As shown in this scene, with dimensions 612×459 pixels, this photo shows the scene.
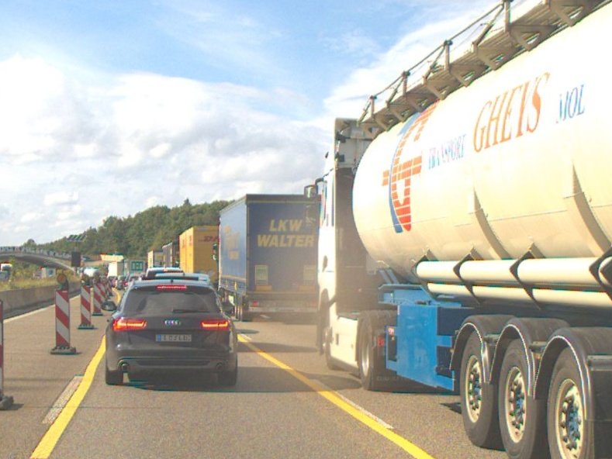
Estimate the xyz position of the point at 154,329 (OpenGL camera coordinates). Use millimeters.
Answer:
(-2012, -1267, -16568)

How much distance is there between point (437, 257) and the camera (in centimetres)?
1421

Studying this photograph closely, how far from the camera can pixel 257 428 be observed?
1244cm

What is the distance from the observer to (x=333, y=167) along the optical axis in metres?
21.1

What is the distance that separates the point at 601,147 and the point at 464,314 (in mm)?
4664

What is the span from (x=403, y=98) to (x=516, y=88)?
5069mm

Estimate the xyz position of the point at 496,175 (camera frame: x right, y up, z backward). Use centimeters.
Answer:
(164, 44, -1107)

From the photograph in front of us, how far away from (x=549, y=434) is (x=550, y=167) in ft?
6.44

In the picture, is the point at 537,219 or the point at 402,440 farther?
the point at 402,440

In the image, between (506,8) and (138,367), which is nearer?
(506,8)

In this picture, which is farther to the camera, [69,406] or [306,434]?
[69,406]

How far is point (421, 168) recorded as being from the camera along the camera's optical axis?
1393cm

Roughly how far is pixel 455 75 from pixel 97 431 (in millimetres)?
5482

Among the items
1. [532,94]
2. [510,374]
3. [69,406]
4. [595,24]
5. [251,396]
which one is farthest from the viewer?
[251,396]

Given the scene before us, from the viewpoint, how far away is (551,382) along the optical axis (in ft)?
31.4

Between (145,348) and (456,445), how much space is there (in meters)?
6.04

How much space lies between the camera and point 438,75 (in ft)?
45.5

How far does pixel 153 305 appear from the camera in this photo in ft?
54.6

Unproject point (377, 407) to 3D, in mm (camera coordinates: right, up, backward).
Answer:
(833, -1993, -14821)

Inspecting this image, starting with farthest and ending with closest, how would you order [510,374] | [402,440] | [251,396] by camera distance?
[251,396]
[402,440]
[510,374]

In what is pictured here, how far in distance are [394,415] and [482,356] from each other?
291 centimetres

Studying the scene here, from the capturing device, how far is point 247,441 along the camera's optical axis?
38.1ft

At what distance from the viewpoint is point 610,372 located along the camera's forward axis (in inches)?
326
